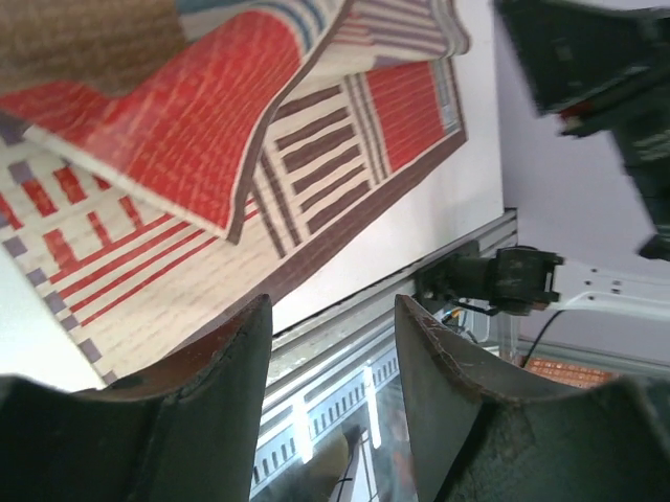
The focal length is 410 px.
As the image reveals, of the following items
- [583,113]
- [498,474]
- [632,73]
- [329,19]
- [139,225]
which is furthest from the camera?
[329,19]

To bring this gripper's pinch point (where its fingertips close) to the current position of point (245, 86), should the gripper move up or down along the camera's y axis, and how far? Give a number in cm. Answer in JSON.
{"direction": "up", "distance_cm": 13.1}

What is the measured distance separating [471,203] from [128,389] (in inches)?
26.63

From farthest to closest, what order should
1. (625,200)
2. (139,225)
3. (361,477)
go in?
(625,200), (361,477), (139,225)

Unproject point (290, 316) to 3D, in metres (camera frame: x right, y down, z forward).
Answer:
(-0.045, 0.061, 0.388)

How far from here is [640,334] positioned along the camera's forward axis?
78.3 centimetres

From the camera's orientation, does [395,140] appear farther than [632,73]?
Yes

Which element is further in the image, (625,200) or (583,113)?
(625,200)

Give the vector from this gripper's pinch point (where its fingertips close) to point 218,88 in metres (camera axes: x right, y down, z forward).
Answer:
(-0.072, -0.121, 0.103)

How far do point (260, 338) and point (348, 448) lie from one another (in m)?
0.38

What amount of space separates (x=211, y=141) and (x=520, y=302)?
0.43 meters

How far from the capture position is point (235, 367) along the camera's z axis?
9.4 cm

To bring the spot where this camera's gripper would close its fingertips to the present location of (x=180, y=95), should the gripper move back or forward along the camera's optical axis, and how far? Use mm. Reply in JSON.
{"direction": "forward", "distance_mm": 78}

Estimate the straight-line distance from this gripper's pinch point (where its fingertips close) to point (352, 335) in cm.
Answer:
31.7

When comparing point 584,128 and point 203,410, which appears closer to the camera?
point 203,410

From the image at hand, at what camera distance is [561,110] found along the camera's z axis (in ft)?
0.81

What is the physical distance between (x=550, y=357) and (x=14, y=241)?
3.112 feet

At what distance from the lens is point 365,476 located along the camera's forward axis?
1.552 feet

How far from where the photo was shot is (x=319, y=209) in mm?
411

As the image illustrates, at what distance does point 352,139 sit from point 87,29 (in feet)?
0.84

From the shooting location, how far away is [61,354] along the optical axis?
0.24 metres

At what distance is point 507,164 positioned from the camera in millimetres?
817

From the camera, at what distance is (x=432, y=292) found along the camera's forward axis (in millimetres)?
578

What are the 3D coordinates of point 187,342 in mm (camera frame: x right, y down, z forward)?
(-114, 69, 308)

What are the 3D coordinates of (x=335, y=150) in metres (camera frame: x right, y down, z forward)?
(-0.003, -0.105, 0.421)

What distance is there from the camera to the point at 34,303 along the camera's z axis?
23.3cm

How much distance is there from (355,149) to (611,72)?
0.26m
